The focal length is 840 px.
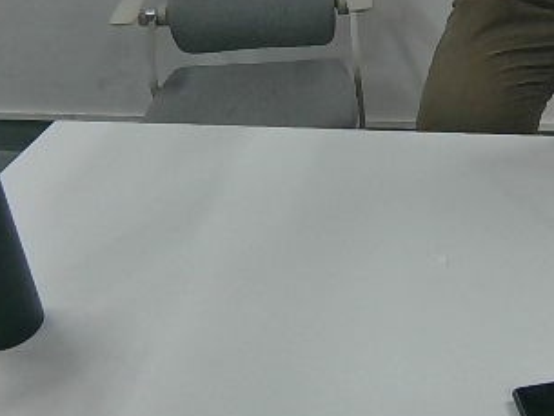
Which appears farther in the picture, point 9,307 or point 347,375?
point 9,307

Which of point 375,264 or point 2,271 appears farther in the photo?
point 375,264

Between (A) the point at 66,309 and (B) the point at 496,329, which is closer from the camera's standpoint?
(B) the point at 496,329

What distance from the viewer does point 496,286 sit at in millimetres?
820

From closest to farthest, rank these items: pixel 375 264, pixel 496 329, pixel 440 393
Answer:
pixel 440 393 < pixel 496 329 < pixel 375 264

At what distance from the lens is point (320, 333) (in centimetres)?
79.4

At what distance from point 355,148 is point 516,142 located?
20.7 centimetres

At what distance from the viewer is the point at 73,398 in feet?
2.51

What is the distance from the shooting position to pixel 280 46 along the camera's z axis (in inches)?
83.34

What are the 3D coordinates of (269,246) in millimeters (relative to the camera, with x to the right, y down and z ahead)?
(-7, 41, 921)

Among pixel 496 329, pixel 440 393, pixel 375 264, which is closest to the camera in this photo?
pixel 440 393

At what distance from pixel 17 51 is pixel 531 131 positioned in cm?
183.7

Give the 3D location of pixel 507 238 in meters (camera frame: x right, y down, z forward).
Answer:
(0.246, 0.034, 0.883)

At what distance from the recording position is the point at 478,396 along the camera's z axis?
704mm

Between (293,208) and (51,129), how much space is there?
0.42 meters

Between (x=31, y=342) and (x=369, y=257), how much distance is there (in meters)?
0.34

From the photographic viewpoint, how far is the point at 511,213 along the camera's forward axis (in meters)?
0.92

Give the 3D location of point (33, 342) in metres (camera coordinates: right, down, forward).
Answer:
(-0.227, 0.127, 0.836)

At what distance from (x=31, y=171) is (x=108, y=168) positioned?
97mm

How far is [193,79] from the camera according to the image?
2.06m

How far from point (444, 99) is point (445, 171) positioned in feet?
0.65

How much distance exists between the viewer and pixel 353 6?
1.89 meters

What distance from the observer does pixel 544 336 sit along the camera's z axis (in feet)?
2.47
